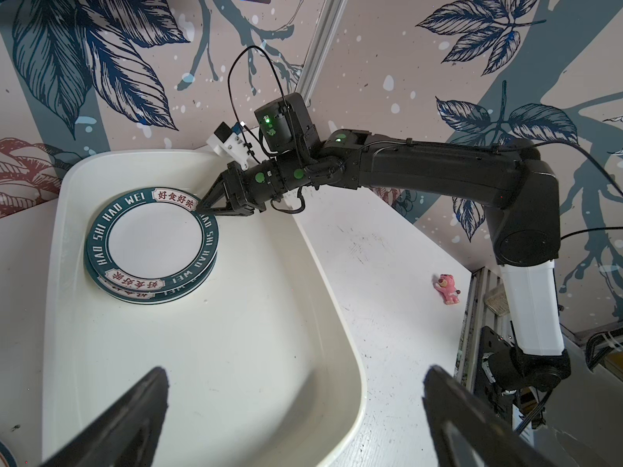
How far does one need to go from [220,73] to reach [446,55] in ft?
1.653

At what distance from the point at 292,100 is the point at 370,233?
1.330 ft

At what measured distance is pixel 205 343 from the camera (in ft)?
1.215

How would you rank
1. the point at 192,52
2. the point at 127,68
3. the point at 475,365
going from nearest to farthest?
the point at 127,68 → the point at 192,52 → the point at 475,365

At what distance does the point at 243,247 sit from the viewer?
19.21 inches

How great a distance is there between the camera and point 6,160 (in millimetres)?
335

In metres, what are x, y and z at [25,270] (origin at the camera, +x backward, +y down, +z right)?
(-0.332, 0.047, -0.388)

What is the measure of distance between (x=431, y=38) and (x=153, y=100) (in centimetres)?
60.4

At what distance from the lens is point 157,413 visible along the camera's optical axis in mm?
86

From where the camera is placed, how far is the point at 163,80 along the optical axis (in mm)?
455

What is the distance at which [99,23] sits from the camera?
1.088ft

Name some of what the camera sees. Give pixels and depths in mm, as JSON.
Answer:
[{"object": "plastic bin", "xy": [356, 366], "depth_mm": 365}, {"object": "green-banded plates", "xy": [155, 242], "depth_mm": 410}]

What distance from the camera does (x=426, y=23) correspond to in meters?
0.594

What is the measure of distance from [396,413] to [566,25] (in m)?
0.695

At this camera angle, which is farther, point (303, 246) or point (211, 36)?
point (211, 36)

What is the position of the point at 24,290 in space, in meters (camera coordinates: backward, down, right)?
(-0.320, 0.070, -0.375)

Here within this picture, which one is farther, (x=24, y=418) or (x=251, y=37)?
(x=251, y=37)

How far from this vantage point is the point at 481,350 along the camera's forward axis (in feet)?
1.905
